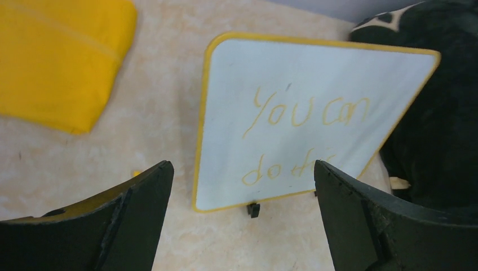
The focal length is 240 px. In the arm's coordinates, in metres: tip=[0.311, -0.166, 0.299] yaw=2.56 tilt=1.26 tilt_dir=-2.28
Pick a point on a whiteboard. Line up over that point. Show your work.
Whiteboard: at (308, 99)
Spot straight below the gripper: (179, 206)
Error right in the picture ≈ 0.124 m
Error up in the picture ≈ 0.121 m
Picture right, in the arm's axes = (cos(yaw), sin(yaw)) = (cos(2.56), sin(2.56)) = (-0.836, 0.549)
Picture up, in the arm's axes = (-sin(yaw), cos(yaw)) = (-0.549, -0.836)
Move = error right · picture right + error up · picture up = 0.124 · (-0.836, 0.549) + 0.121 · (-0.549, -0.836) = (-0.170, -0.033) m
Target = tip + move = (0.311, -0.166) + (-0.170, -0.033) = (0.141, -0.199) m
Length of the move = √((-0.170)² + (-0.033)²) = 0.173 m
Already lined up (within 0.02 m)? 0.173 ≥ 0.02, so no
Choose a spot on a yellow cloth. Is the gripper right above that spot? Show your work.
Yellow cloth: at (67, 36)
Spot straight below the gripper: (179, 206)
Error right in the picture ≈ -0.196 m
Error up in the picture ≈ 0.230 m
Picture right, in the arm's axes = (cos(yaw), sin(yaw)) = (cos(2.56), sin(2.56)) = (-0.836, 0.549)
Picture up, in the arm's axes = (-sin(yaw), cos(yaw)) = (-0.549, -0.836)
Move = error right · picture right + error up · picture up = -0.196 · (-0.836, 0.549) + 0.230 · (-0.549, -0.836) = (0.038, -0.300) m
Target = tip + move = (0.311, -0.166) + (0.038, -0.300) = (0.349, -0.466) m
Length of the move = √(0.038² + (-0.300)²) = 0.302 m
Lined up (within 0.02 m)? 0.302 ≥ 0.02, so no
